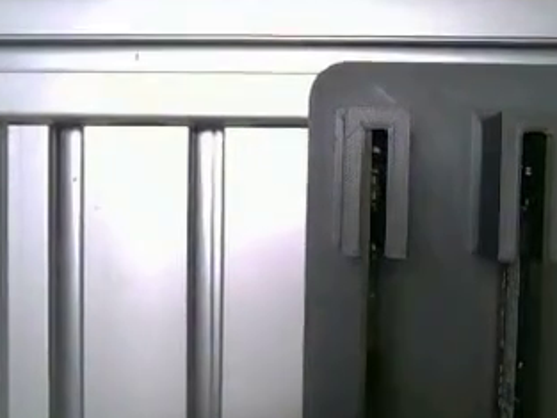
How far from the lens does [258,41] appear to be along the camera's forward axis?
19.3 centimetres

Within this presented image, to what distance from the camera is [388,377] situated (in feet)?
0.60

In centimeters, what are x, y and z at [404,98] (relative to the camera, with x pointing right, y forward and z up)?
(3.3, 18.0, 2.8)

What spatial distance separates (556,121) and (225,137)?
0.282 feet

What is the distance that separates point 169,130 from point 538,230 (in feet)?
0.33

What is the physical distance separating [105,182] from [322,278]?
66 millimetres

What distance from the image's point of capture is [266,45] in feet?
0.63

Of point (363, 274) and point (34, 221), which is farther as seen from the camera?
point (34, 221)

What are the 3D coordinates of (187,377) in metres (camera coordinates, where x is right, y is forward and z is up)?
(-0.025, 0.195, -0.047)

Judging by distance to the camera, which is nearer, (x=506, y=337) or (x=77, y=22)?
(x=506, y=337)

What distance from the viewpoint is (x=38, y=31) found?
7.74 inches

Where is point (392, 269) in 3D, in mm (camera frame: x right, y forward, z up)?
(30, 183, -16)

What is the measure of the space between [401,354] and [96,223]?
91 mm

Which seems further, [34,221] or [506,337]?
[34,221]

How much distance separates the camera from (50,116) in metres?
0.20

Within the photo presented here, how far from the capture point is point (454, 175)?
0.18m

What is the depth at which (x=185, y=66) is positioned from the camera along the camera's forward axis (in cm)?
19.4

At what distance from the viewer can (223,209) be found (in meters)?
0.19

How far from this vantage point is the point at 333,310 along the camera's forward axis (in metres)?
0.18
